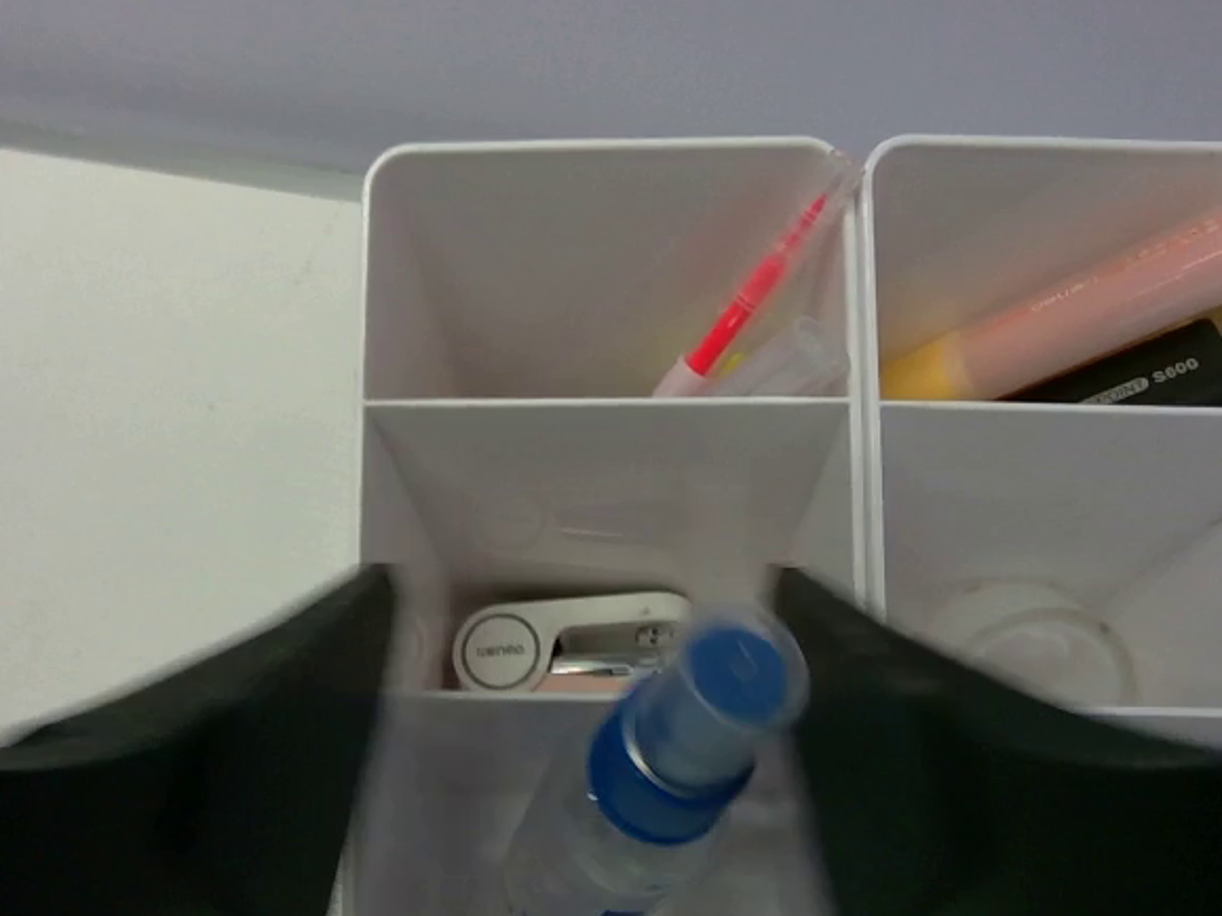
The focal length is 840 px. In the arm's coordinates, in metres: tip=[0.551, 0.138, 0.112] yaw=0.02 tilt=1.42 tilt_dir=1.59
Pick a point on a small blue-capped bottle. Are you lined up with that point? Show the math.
Small blue-capped bottle: at (619, 828)
Where the gripper would land, going straight down: (580, 699)
Offset right in the image ≈ 0.006 m
Offset up in the image ≈ -0.043 m
Image right, in the arm's axes = (cos(yaw), sin(yaw)) = (cos(0.02), sin(0.02)) = (1.000, 0.020)
Image up, in the arm's axes = (-sin(yaw), cos(yaw)) = (-0.020, 1.000)
Move = offset right · image right + offset up · image up = 0.006 · (1.000, 0.020) + (-0.043) · (-0.020, 1.000) = (0.007, -0.043) m
Goal = tip + move = (0.551, 0.138) + (0.007, -0.043) = (0.558, 0.095) m
Length of the move = √(0.007² + (-0.043)²) = 0.044 m
Lined up (within 0.02 m)? 0.044 ≥ 0.02, so no
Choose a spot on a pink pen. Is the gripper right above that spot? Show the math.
Pink pen: at (684, 380)
Where the gripper would land, going straight down: (580, 699)
Offset right in the image ≈ 0.023 m
Offset up in the image ≈ 0.050 m
Image right, in the arm's axes = (cos(yaw), sin(yaw)) = (cos(0.02), sin(0.02)) = (1.000, 0.020)
Image up, in the arm's axes = (-sin(yaw), cos(yaw)) = (-0.020, 1.000)
Move = offset right · image right + offset up · image up = 0.023 · (1.000, 0.020) + 0.050 · (-0.020, 1.000) = (0.022, 0.050) m
Goal = tip + move = (0.551, 0.138) + (0.022, 0.050) = (0.573, 0.188) m
Length of the move = √(0.022² + 0.050²) = 0.055 m
Lined up (within 0.02 m)? 0.055 ≥ 0.02, so no
